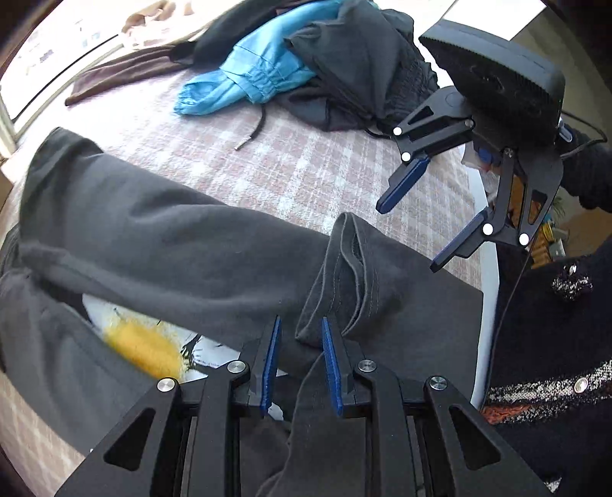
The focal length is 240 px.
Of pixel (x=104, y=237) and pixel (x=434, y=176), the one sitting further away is pixel (x=434, y=176).
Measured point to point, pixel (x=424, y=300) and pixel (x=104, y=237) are 275 mm apart.
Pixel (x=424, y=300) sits 189 mm from the camera.
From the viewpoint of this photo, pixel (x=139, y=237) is 142 mm away.
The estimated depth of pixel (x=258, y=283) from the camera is 156 mm.
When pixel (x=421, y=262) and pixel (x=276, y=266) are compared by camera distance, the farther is pixel (x=421, y=262).
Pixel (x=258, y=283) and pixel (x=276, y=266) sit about 17 mm from each other.
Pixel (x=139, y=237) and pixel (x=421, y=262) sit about 236 mm from each other.
